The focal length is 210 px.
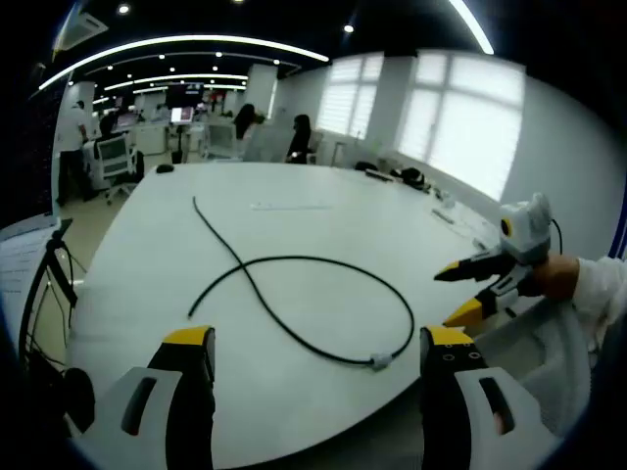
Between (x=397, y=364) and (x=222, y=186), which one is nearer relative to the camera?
(x=397, y=364)

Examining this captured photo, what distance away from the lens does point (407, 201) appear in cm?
88.0

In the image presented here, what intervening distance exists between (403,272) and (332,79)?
362.0cm

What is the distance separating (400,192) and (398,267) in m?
0.666

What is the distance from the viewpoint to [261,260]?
1.302ft

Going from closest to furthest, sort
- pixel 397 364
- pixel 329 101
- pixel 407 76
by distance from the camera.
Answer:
pixel 397 364 → pixel 407 76 → pixel 329 101

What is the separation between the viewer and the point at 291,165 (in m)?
1.115

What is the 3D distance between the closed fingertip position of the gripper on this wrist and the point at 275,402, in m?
0.157

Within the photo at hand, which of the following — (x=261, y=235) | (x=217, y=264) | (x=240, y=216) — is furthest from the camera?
(x=240, y=216)

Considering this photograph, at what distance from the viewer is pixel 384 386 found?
209 millimetres

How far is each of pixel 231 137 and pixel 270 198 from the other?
1.139m

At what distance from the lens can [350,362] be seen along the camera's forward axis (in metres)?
0.239

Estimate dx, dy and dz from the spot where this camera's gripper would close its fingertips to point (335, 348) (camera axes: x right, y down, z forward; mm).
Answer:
(23, 96, 144)

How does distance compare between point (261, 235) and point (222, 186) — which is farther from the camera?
point (222, 186)

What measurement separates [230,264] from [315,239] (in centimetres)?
20.9

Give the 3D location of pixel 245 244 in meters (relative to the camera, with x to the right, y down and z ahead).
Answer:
(-0.156, 0.016, 0.436)

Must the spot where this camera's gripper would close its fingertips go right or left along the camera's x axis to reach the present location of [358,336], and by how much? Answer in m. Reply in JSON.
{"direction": "right", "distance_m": 0.058}

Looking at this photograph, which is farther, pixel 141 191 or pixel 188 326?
pixel 141 191

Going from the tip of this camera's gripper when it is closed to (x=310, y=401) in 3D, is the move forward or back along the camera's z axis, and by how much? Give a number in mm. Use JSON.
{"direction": "forward", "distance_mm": 72}

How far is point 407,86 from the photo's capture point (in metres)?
1.896

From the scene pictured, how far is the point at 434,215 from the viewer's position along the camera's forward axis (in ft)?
2.566

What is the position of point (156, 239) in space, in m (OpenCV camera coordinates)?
(-0.385, 0.006, 0.390)

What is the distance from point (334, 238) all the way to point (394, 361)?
326 millimetres

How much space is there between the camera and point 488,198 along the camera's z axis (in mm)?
1456

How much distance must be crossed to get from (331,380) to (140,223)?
601 mm

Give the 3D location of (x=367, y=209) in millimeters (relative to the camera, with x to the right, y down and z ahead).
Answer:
(180, -99, 709)

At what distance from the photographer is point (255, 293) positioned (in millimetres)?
325
